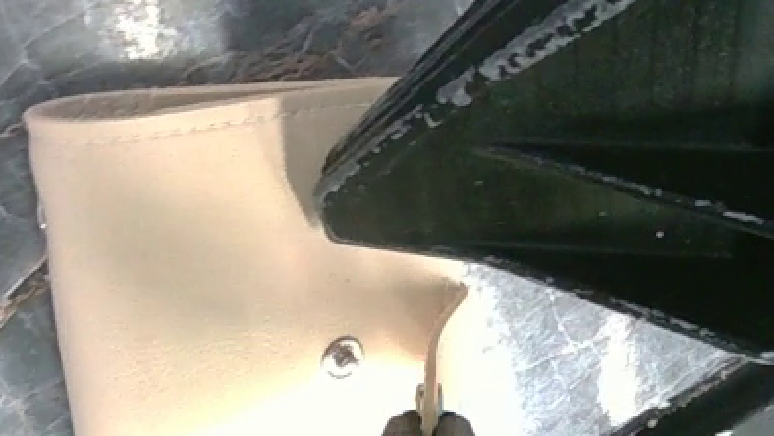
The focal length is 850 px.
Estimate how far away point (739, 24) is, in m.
0.097
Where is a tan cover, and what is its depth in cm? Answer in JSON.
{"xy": [211, 291], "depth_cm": 14.8}
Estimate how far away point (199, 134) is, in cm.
13.4
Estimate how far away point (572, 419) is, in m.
0.249
